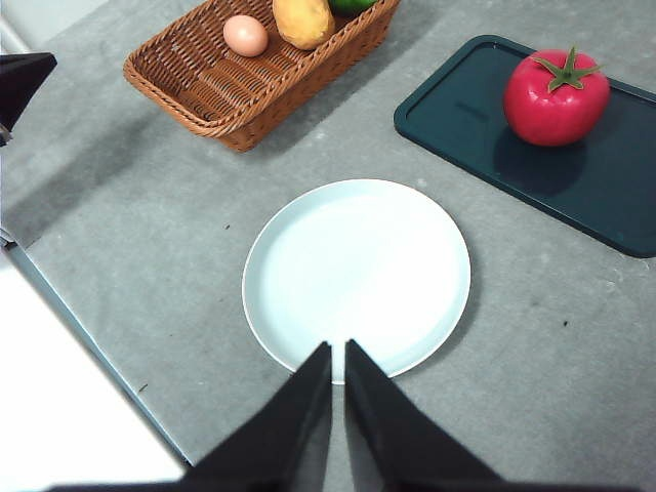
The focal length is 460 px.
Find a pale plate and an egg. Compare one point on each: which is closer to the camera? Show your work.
Pale plate: pixel (363, 260), depth ≈ 39.4 cm
Egg: pixel (244, 33), depth ≈ 52.1 cm
Depths: 39.4 < 52.1
Closer: pale plate
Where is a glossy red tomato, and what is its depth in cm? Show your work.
Position in the image: (557, 92)
Edge pixels: (512, 76), (598, 119)
Size in pixels = √((598 − 512)² + (119 − 76)²) = 96 px
True size ≈ 7.7 cm
Depth = focal length × true size ÷ size in pixels = 460 × 7.7 ÷ 96 = 36.9 cm
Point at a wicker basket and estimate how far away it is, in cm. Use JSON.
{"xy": [231, 97], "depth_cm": 52.8}
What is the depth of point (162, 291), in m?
0.419
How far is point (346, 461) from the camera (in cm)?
32.0
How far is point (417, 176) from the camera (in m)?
0.433
